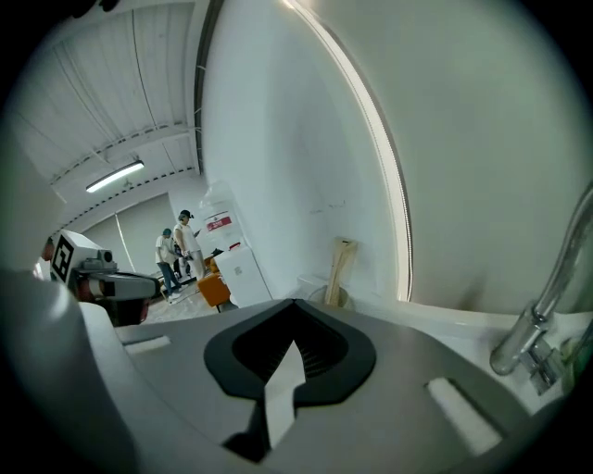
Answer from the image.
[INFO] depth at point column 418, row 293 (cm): 31
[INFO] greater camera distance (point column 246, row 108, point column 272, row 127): point column 246, row 108
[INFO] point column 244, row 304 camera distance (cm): 104
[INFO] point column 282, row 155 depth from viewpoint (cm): 35
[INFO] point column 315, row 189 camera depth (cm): 30
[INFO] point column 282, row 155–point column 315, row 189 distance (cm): 15
